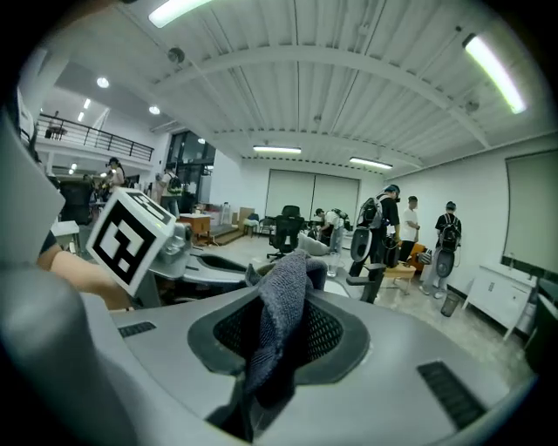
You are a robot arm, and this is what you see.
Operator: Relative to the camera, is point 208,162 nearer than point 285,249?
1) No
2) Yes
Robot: 1) No
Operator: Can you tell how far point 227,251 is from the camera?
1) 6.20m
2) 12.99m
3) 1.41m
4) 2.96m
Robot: 4) 2.96m
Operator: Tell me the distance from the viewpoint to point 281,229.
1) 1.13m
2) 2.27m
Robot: 2) 2.27m
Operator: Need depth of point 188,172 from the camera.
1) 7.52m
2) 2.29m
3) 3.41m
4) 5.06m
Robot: 4) 5.06m
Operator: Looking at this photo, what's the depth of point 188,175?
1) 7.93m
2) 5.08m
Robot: 2) 5.08m
